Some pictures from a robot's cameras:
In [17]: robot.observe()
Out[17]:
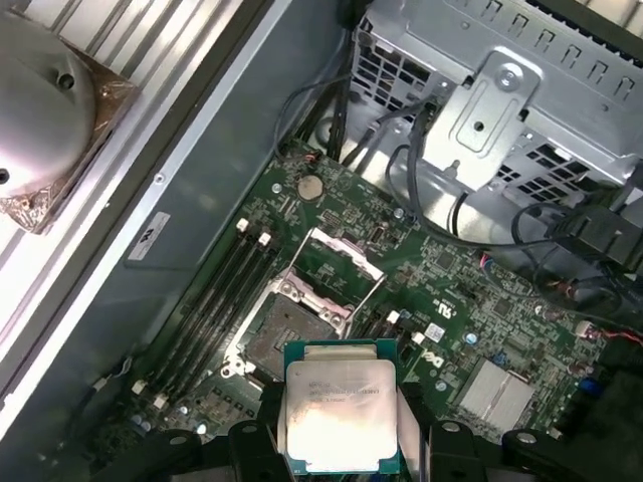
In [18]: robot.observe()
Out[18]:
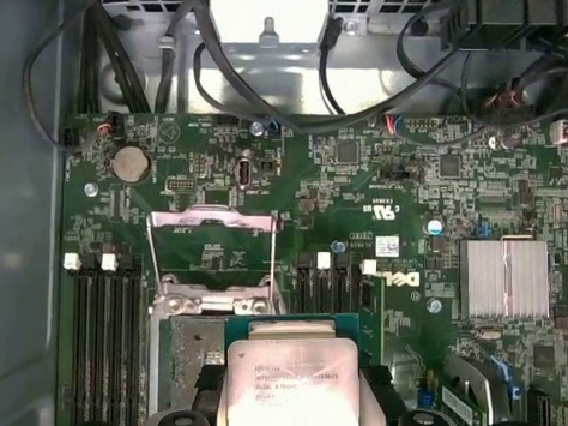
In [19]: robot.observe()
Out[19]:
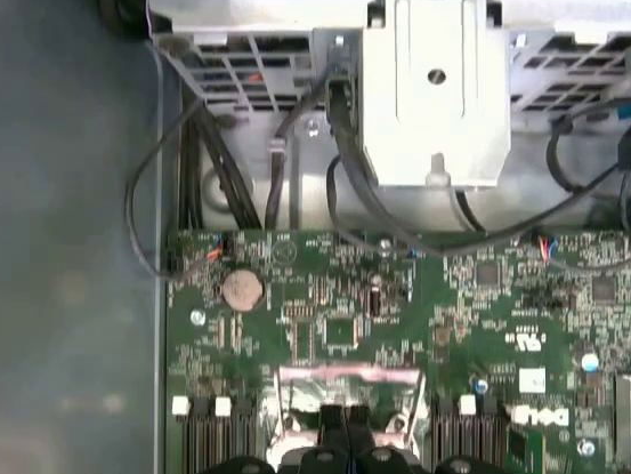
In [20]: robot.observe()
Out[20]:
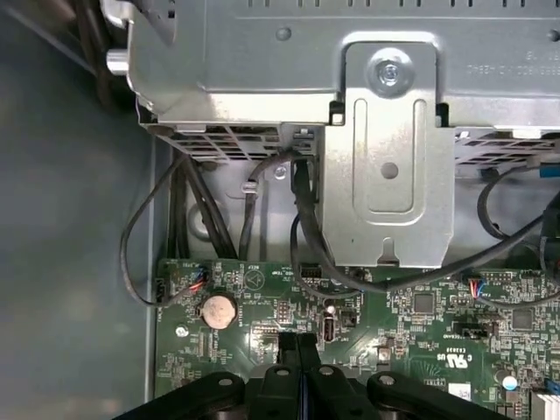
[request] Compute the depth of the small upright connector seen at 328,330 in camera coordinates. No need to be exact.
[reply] 20 cm
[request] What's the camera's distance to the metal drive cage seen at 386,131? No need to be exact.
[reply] 13 cm
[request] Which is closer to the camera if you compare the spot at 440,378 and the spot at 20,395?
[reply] the spot at 20,395
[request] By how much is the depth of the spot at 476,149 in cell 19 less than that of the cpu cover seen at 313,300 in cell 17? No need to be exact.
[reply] 16 cm
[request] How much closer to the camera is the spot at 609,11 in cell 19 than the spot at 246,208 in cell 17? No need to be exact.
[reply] 17 cm
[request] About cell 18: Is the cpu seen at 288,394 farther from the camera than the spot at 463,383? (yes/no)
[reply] no
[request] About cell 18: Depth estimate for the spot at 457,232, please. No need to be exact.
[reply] 27 cm
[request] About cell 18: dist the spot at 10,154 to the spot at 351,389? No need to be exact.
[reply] 18 cm
